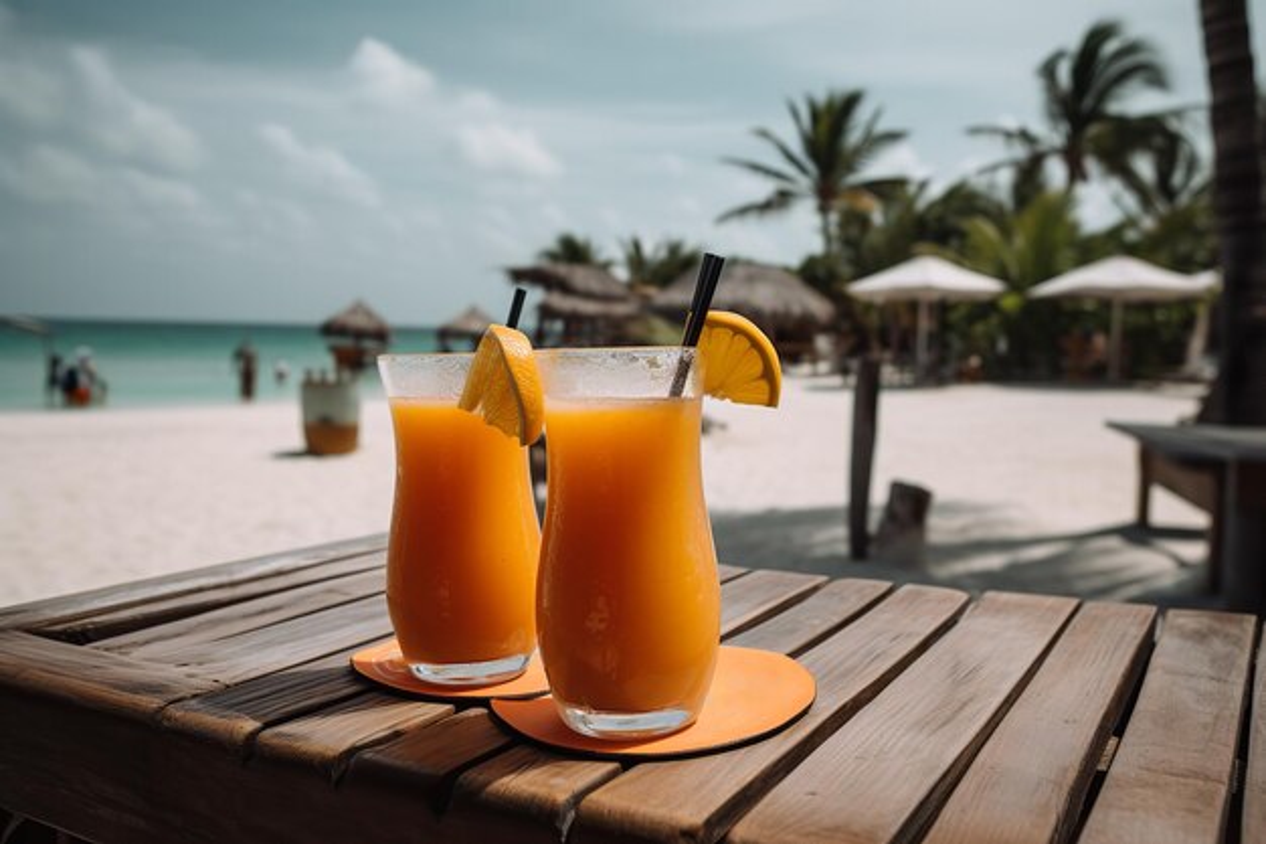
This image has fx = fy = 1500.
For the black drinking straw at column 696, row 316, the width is 8 millimeters.
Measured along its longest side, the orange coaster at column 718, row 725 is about 137 millimeters.
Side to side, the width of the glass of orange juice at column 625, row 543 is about 71 millimeters.
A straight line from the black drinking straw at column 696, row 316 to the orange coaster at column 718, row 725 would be 178 millimeters long.
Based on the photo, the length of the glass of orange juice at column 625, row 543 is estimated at 165 millimeters.
